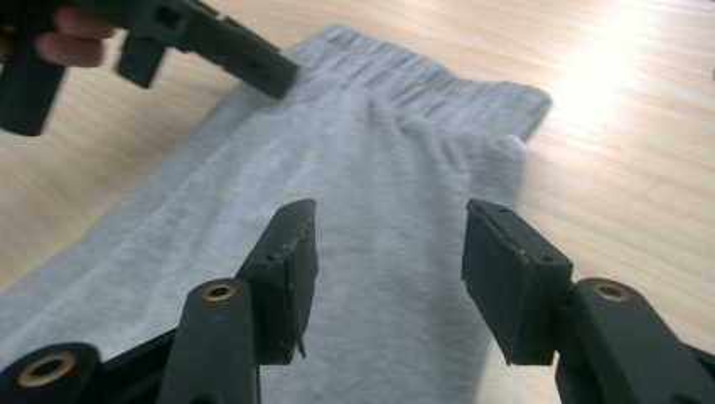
Q: Is point (292, 103) located more distant from the camera compared to point (417, 194)?
A: Yes
Q: Is point (606, 118) located more distant from the camera compared to point (90, 154)?
A: No
Q: Is point (587, 47) located more distant from the camera compared to point (516, 122)?
A: Yes
Q: How far does point (203, 110) lie from the point of view of this shot in centimetres? Round it.
A: 26 centimeters
Q: Taking depth into account, what's the distance between point (203, 110) and point (90, 154) in centimetres? Round it.
A: 8 centimeters
Q: How far is point (417, 194) from point (516, 122) in centimetres? Round it.
A: 6 centimeters
